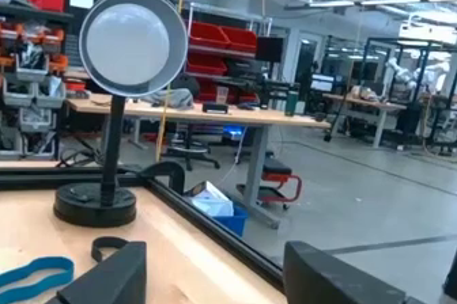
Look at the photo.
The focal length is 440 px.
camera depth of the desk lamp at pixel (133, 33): 49.6 cm
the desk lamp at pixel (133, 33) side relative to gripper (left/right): left
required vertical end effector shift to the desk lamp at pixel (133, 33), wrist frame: 3.8 cm up
